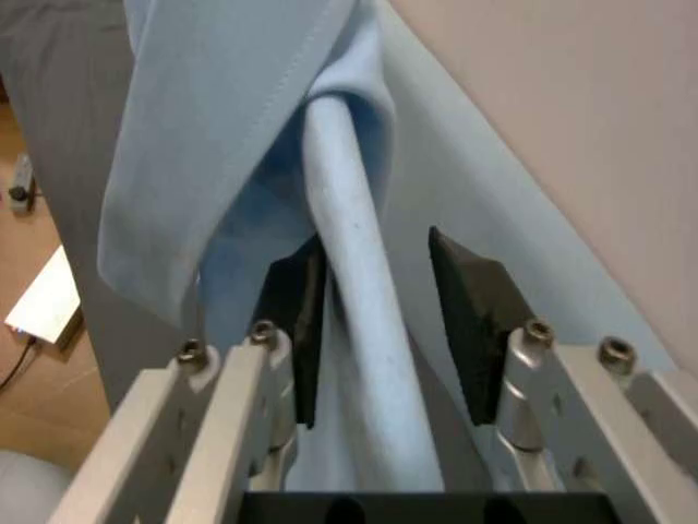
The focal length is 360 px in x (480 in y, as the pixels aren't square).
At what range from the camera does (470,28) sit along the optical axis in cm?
64.0

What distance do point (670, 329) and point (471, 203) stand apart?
334 mm

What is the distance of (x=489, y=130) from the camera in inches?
25.64

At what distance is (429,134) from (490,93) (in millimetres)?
136

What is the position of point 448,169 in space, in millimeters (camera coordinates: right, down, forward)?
(209, -144, 719)

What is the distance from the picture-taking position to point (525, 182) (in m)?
0.625

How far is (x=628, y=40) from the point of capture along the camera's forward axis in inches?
19.19

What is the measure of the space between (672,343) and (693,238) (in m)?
0.122

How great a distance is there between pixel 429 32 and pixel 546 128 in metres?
0.271

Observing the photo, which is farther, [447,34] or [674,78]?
[447,34]

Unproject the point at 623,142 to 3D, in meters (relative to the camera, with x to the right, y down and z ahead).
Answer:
(0.408, -0.135, 0.514)

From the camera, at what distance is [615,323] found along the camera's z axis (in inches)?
22.29

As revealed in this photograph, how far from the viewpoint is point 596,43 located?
1.685 feet

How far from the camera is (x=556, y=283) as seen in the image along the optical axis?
0.614 meters

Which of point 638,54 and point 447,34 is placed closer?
point 638,54

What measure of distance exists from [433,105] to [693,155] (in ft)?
1.321

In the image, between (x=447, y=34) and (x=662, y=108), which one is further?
(x=447, y=34)

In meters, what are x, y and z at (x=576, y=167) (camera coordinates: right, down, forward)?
(0.372, -0.117, 0.565)

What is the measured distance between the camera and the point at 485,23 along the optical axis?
2.032 feet

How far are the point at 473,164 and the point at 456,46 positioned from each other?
0.170 m

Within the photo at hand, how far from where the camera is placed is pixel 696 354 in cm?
50.3
